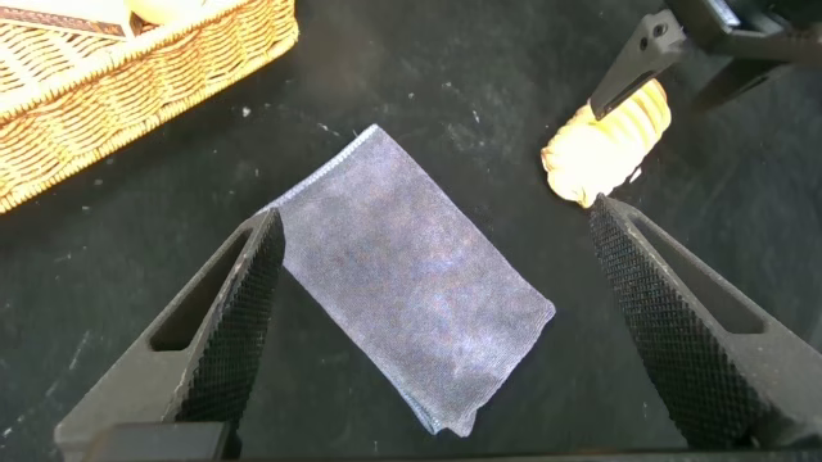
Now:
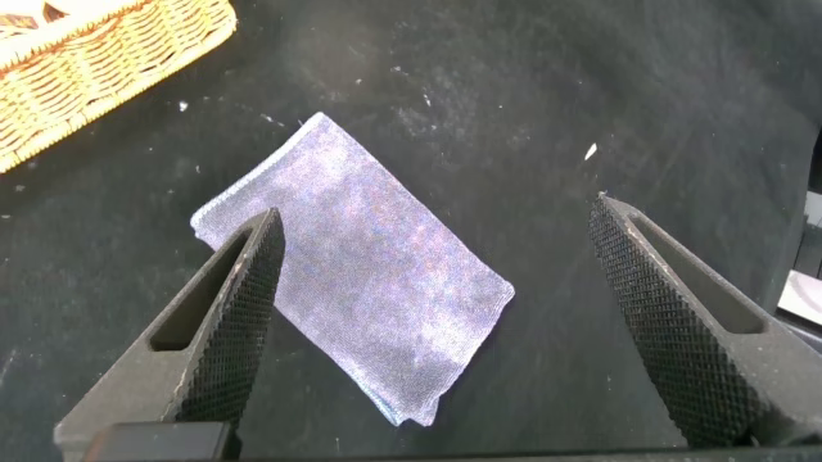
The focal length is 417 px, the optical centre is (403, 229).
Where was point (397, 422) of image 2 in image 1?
[434, 431]
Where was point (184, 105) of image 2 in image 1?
[247, 111]
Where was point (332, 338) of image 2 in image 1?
[377, 343]
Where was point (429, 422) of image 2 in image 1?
[466, 433]
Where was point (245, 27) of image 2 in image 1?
[306, 39]
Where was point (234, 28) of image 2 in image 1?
[296, 40]
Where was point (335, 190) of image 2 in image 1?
[386, 200]
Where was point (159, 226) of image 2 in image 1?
[220, 225]
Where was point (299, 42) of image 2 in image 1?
[356, 55]
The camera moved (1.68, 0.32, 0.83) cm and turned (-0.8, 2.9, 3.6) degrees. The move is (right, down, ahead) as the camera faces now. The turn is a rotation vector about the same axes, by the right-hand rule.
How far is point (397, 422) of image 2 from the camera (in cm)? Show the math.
Same point in image 1: (434, 431)
Lens distortion: small
With the camera's turn undone = (434, 431) rotated by (0.8, -2.9, -3.6) degrees = (425, 422)
Parallax in x = 425 - 397 = 28 px
Pixels from centre = 425 - 403 = 22 px
Depth = (focal length * move right - pixels from centre * move ahead) / parallax = (417 * 1.68 - 22 * 0.83) / 28 = (700.56 - 18.26) / 28 = 682.3 / 28 = 24.4 cm
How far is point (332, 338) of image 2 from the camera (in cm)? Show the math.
Same point in image 1: (377, 343)
Lens distortion: small
With the camera's turn undone = (377, 343) rotated by (0.8, -2.9, -3.6) degrees = (363, 339)
Parallax in x = 363 - 332 = 31 px
Pixels from centre = 363 - 403 = -40 px
Depth = (focal length * move right - pixels from centre * move ahead) / parallax = (417 * 1.68 - (-40) * 0.83) / 31 = (700.56 - (-33.2)) / 31 = 733.76 / 31 = 23.7 cm
